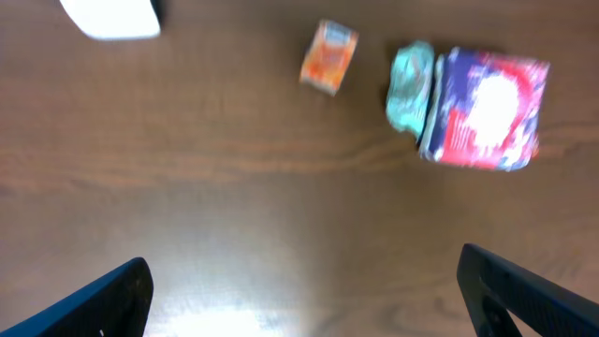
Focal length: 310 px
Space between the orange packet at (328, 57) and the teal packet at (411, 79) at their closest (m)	0.05
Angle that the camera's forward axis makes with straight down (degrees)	9
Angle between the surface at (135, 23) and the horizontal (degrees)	86
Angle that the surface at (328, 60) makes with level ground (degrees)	6
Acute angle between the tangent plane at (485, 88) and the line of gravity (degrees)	80
